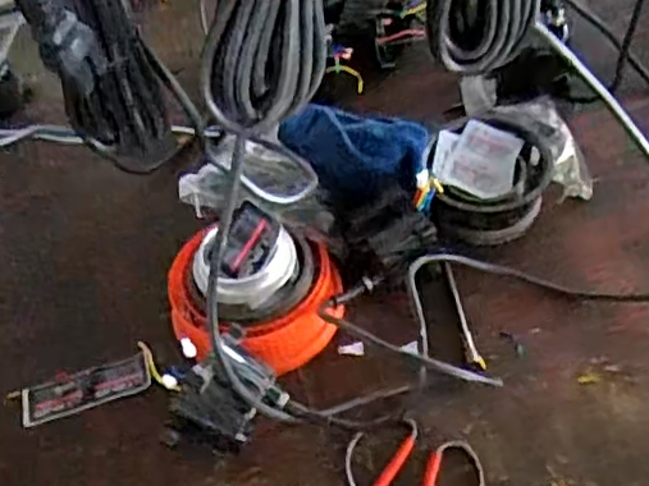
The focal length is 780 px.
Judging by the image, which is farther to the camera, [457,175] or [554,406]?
[457,175]

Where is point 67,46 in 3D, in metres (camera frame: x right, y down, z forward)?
(-0.114, -0.087, 0.350)

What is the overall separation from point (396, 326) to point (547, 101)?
0.344 metres

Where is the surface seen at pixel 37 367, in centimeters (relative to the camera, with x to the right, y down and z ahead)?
(-32.2, 14.1, 89.2)

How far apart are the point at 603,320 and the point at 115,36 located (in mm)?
520

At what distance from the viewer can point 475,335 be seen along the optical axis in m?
0.741

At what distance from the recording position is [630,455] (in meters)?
0.664

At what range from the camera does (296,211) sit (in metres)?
0.741

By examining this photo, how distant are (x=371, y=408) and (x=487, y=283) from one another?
7.12 inches

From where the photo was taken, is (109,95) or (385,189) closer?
(109,95)

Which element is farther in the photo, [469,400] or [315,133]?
[315,133]

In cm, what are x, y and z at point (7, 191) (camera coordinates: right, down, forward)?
(-35.8, -5.9, 89.6)

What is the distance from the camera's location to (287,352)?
710 millimetres

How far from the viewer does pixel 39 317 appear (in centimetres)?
89.6

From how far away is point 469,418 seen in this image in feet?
2.282

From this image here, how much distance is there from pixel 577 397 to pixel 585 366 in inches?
1.27

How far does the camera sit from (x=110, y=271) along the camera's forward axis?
0.899 metres

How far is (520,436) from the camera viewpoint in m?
0.683

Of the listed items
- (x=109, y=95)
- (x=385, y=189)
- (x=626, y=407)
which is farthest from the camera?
(x=385, y=189)

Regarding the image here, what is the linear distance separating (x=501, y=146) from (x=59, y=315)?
0.525m

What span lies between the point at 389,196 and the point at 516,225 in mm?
132

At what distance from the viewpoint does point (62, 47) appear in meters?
0.348

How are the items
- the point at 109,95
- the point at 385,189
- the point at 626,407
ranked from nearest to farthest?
the point at 109,95
the point at 626,407
the point at 385,189
